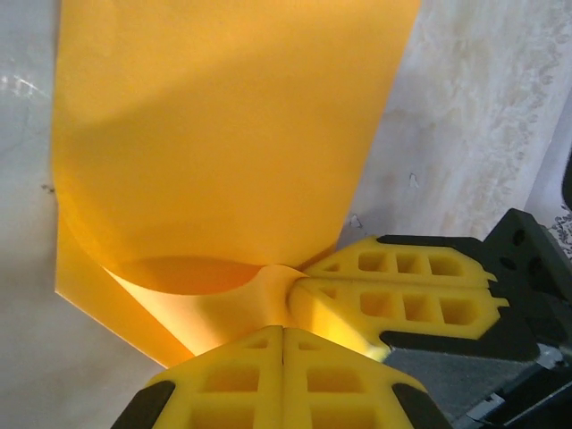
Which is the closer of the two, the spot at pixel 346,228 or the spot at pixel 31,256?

spot at pixel 31,256

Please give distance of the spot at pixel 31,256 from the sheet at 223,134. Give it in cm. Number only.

4.8

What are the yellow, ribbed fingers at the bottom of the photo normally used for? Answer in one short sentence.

They are used for gripping and holding objects.

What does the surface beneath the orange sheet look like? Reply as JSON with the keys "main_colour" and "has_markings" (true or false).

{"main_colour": "whitish grey", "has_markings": true}

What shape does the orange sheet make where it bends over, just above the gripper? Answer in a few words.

A rounded, curved fold

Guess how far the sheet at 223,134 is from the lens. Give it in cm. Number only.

8.6

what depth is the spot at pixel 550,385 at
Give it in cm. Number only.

9.9

